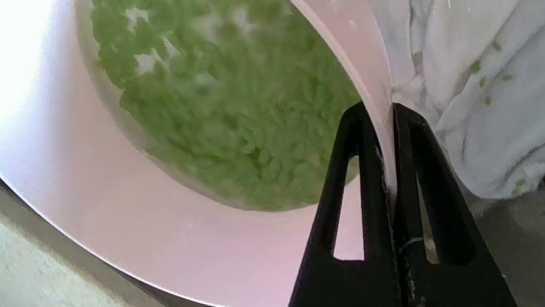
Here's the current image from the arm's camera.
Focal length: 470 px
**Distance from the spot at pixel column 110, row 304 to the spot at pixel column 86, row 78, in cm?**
around 18.1 cm

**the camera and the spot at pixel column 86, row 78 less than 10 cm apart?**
no

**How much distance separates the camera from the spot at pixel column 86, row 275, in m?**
around 0.326 m

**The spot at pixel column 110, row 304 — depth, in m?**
around 0.326 m

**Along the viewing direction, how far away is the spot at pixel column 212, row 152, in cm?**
around 20.2 cm

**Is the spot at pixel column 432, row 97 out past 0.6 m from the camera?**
no

